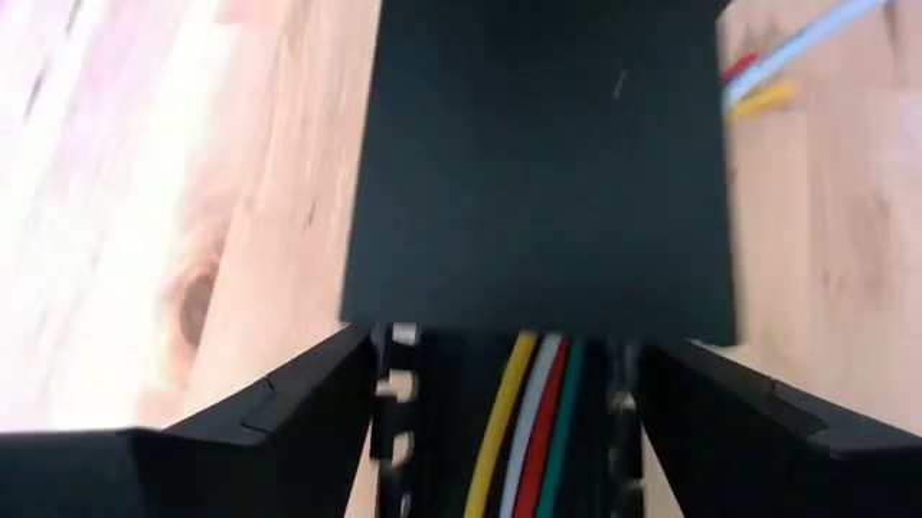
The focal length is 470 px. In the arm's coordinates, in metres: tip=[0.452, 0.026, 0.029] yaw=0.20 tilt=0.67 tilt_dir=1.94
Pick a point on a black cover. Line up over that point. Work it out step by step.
Black cover: pixel (600, 230)
Spot straight below the gripper: (507, 344)
Error right in the image: about 0.017 m
Error up in the image: about 0.014 m
Image right, in the arm's axes = (cos(yaw), sin(yaw)) = (cos(0.20), sin(0.20)) = (0.980, 0.199)
Image up, in the arm's axes = (-sin(yaw), cos(yaw)) = (-0.199, 0.980)
Move = error right * image right + error up * image up = 0.017 * (0.980, 0.199) + 0.014 * (-0.199, 0.980) = (0.014, 0.017) m
Goal = tip + move = (0.452, 0.026) + (0.014, 0.017) = (0.466, 0.043) m
Distance to move = sqrt(0.014^2 + 0.017^2) = 0.022 m
Lined up before moving (within 0.02 m)? 0.022 >= 0.02, so no
